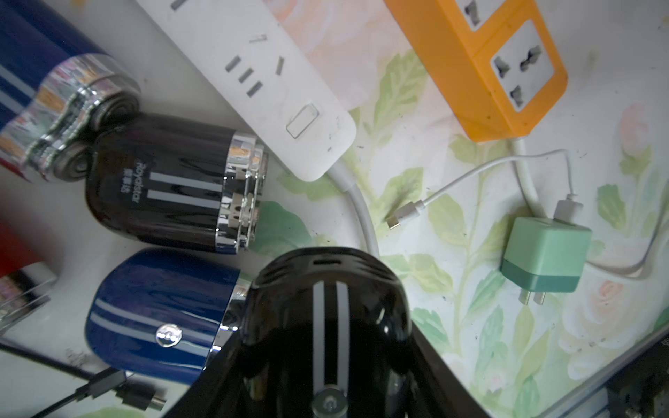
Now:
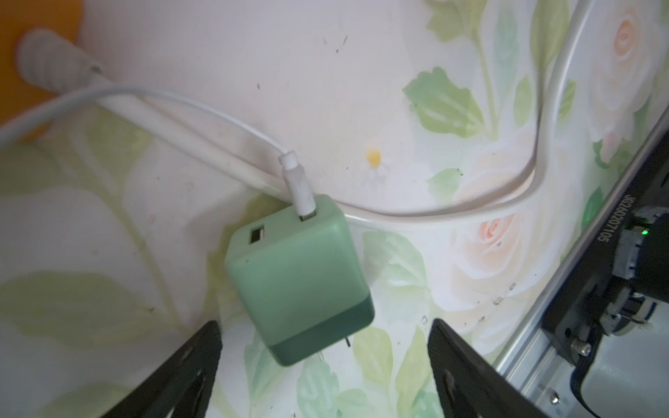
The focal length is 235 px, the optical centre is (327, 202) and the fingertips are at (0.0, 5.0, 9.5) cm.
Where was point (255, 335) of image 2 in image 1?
[488, 275]
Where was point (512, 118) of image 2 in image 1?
[640, 230]
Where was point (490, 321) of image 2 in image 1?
[583, 355]
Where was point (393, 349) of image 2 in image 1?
[531, 333]
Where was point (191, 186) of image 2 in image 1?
[505, 188]
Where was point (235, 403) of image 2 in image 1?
[462, 307]
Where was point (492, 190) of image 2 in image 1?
[614, 267]
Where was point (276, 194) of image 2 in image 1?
[534, 209]
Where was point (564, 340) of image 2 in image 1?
[623, 403]
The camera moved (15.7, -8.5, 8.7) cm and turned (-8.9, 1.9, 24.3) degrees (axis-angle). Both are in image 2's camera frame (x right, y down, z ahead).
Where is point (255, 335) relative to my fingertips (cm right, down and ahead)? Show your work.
Same point in image 1: (488, 275)
Lens distortion: small
With the camera's turn undone = (488, 275) rotated by (8.9, -1.9, -24.3) degrees = (483, 169)
Disparity in x = 483 − 255 = 228 px
Pixels from centre = 483 − 327 = 156 px
Depth = (focal length × move right − pixels from centre × move ahead) ÷ disparity = (235 × 15.7 − 156 × 8.7) ÷ 228 = (3689.5 − 1357.2) ÷ 228 = 2332.3 ÷ 228 = 10.2 cm
Right of the camera ≈ -3.1 cm
Down from the camera ≈ 5.4 cm
From the fingertips = (right, down, depth) − fingertips = (-3.1, 5.4, 10.2) − (0.0, 5.0, 9.5) = (-3.1, 0.4, 0.7) cm
Is that point where the fingertips would close? maybe
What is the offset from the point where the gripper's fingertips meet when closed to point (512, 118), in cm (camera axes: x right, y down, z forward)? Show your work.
Same point in image 1: (640, 230)
Lens distortion: small
With the camera's turn undone = (640, 230) rotated by (8.9, -1.9, -24.3) degrees = (607, 65)
Disparity in x = 607 − 512 = 95 px
Pixels from centre = 607 − 327 = 280 px
Depth = (focal length × move right − pixels from centre × move ahead) ÷ disparity = (235 × 15.7 − 280 × 8.7) ÷ 95 = (3689.5 − 2436) ÷ 95 = 1253.5 ÷ 95 = 13.2 cm
Right of the camera ≈ 10.5 cm
Down from the camera ≈ -4.4 cm
From the fingertips = (right, down, depth) − fingertips = (10.5, -4.4, 13.2) − (0.0, 5.0, 9.5) = (10.5, -9.4, 3.7) cm
Is that point where the fingertips would close? no
